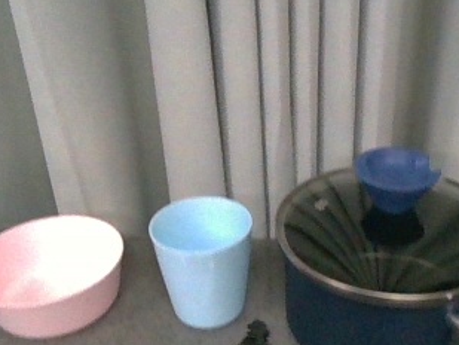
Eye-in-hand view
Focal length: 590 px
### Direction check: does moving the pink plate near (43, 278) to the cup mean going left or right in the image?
right

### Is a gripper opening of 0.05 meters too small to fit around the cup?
yes

